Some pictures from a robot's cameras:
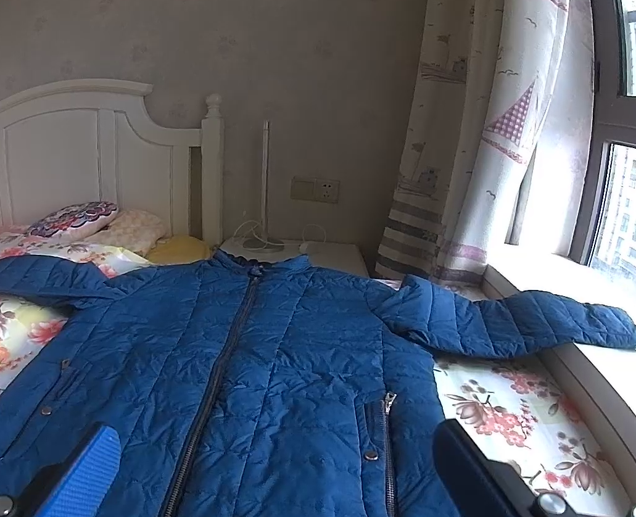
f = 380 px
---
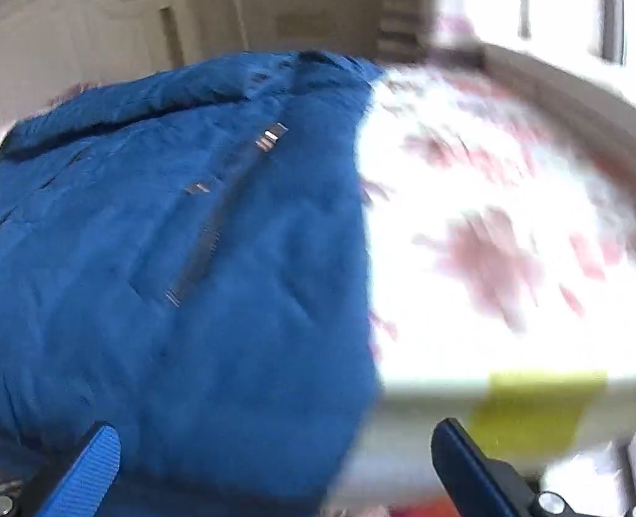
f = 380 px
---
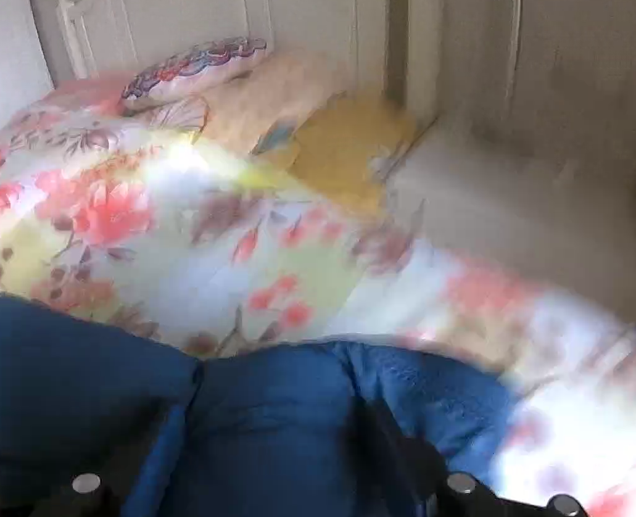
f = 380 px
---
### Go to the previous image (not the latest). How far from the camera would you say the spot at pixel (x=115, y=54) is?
Estimated at 115 cm.

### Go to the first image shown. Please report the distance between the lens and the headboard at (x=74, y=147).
Roughly 130 cm.

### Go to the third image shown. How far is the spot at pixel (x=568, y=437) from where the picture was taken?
It's 15 cm away.

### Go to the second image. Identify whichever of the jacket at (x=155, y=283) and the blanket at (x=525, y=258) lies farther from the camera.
Probably the blanket.

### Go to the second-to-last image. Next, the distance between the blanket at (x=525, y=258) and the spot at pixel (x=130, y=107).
About 40 cm apart.

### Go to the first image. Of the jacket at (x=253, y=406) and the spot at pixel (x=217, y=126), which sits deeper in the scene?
The spot at pixel (x=217, y=126) sits farther back.

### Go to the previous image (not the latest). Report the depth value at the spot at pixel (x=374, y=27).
Estimated at 113 cm.

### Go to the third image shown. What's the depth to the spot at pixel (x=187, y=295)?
Roughly 22 cm.

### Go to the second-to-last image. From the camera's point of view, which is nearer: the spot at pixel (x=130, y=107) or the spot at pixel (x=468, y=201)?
Going with the spot at pixel (x=468, y=201).

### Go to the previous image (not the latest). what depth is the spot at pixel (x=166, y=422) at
11 cm from the camera.

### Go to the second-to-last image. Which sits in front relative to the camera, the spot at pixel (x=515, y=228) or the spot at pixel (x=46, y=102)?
The spot at pixel (x=515, y=228) is closest.

